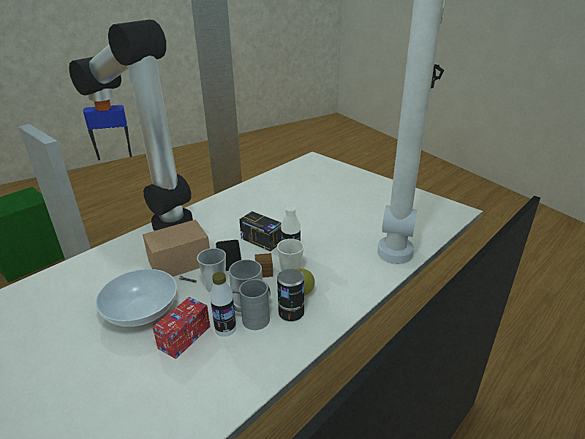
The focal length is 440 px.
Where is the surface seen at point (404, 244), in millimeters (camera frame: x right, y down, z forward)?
(327, 72, 1284)

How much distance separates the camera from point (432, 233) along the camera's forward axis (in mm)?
1433

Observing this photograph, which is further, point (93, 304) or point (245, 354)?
point (93, 304)

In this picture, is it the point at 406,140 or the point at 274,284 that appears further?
the point at 274,284

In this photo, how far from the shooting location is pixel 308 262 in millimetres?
1308

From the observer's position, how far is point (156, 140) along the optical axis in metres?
1.300

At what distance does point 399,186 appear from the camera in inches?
46.53

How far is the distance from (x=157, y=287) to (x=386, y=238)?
26.42 inches

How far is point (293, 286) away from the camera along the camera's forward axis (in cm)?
103.6

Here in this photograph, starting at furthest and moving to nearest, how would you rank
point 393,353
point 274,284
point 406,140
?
point 274,284 > point 406,140 > point 393,353

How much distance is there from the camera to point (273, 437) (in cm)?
183.3

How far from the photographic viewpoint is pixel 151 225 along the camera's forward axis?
4.903 ft

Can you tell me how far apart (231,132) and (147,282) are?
182.8 cm

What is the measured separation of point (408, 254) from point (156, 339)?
72.9cm

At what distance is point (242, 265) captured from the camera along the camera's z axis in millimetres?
1173

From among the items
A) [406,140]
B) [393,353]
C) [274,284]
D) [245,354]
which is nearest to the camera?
[393,353]

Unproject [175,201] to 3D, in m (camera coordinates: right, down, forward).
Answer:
(-0.374, -0.058, 1.405)

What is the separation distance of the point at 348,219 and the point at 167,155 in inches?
24.85

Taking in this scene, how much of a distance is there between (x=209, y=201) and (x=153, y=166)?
328 mm

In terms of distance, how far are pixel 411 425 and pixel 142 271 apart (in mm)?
859

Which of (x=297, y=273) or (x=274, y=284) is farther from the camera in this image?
(x=274, y=284)

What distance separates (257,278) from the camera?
111.3cm

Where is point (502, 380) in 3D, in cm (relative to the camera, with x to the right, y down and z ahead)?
(99.0, 75.9, 206.0)
